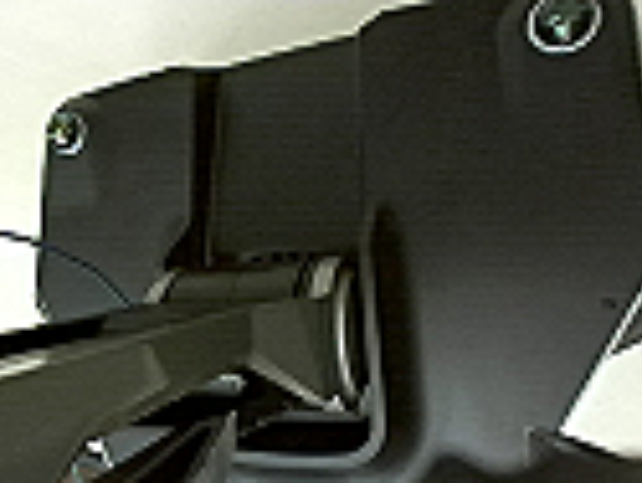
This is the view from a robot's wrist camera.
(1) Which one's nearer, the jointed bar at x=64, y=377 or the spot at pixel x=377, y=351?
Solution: The jointed bar at x=64, y=377
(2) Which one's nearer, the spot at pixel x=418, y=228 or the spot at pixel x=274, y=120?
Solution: The spot at pixel x=418, y=228
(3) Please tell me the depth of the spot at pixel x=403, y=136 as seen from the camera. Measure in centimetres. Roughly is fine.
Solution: 41 cm
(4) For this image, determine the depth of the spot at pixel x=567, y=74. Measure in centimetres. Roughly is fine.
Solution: 38 cm
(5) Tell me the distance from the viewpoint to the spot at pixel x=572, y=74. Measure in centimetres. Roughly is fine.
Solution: 38 cm
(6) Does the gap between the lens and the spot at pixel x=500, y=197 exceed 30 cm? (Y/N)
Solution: Y
